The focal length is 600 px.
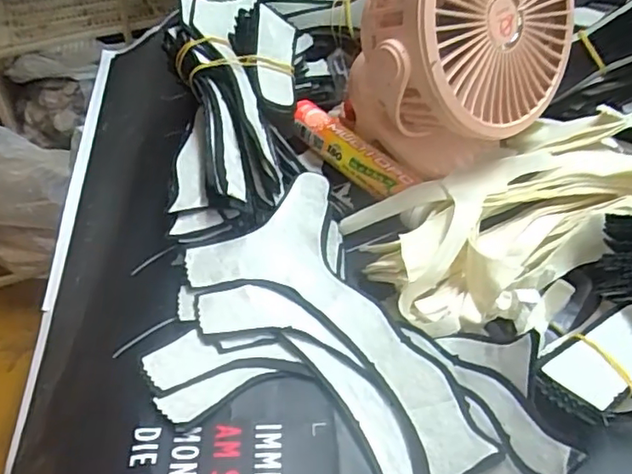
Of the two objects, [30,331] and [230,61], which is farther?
[30,331]

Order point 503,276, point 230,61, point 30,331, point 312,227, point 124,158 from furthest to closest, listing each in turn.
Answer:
point 30,331, point 124,158, point 230,61, point 312,227, point 503,276

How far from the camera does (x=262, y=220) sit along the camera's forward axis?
0.34 meters

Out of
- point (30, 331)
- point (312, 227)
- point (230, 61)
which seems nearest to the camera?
point (312, 227)

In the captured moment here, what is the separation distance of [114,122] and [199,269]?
10.94 inches

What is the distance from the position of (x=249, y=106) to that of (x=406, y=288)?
0.15 m

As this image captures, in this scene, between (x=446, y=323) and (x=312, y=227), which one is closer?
(x=446, y=323)

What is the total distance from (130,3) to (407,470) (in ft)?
3.73

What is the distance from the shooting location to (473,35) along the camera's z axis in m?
0.31

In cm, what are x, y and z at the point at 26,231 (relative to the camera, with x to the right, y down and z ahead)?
(-49.0, -0.9, 101.8)

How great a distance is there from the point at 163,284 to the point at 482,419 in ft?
0.61

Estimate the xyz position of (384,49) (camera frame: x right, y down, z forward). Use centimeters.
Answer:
(3.6, -9.7, 30.6)

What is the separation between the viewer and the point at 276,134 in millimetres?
388

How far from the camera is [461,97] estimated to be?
313mm

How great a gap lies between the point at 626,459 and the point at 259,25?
0.31 metres

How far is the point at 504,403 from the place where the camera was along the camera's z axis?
0.26 m

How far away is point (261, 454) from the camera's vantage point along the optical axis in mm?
275

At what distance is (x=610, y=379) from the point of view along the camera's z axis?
26.1 centimetres

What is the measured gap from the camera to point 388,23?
31.3cm

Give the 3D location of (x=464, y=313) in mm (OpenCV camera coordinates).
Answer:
(75, 39, 300)

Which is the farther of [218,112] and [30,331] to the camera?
[30,331]

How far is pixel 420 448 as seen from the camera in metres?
0.27

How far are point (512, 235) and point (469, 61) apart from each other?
9.7 cm
